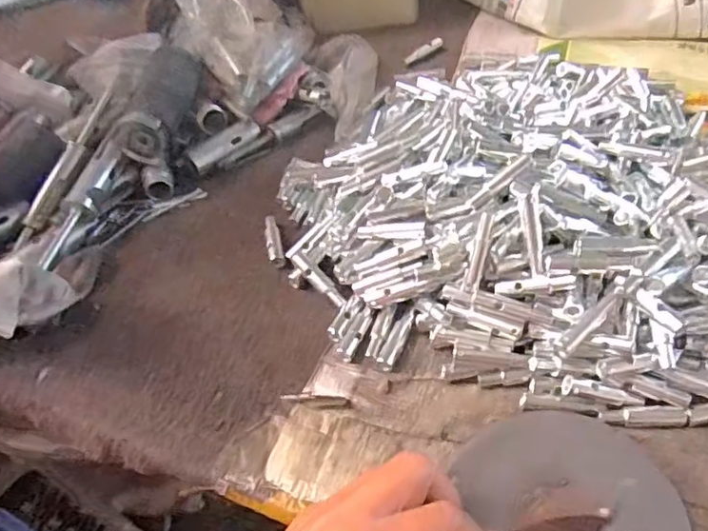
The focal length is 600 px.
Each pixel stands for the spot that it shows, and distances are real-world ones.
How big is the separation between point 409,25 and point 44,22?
0.367 metres

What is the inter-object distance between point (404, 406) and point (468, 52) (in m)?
0.426

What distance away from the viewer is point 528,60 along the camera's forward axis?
23.64 inches

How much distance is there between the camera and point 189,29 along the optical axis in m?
0.593

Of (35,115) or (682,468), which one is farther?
(35,115)

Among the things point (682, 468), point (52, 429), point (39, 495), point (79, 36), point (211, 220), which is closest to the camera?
point (682, 468)

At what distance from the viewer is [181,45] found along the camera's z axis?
0.588 meters

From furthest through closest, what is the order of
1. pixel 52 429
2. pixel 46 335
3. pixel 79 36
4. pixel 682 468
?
pixel 79 36 → pixel 46 335 → pixel 52 429 → pixel 682 468

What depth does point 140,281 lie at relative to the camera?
1.585ft

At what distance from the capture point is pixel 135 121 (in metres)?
0.518

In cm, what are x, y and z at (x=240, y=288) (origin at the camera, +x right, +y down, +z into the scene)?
(-8.2, 2.0, 46.2)

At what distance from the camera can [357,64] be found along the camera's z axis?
0.633 m

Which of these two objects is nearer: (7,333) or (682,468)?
(682,468)

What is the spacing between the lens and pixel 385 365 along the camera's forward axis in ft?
1.261

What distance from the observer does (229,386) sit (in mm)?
395

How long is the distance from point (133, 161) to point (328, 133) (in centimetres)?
17.4

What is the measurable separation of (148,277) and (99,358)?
0.079 metres

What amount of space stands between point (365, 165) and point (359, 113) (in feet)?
0.503

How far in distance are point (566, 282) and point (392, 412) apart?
0.439ft

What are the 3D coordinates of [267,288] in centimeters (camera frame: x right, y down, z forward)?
(-6.1, 1.9, 45.5)

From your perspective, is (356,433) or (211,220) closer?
(356,433)

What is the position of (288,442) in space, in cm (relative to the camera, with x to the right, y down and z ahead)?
(-3.7, 10.7, 35.5)

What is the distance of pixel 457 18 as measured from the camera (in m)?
0.709
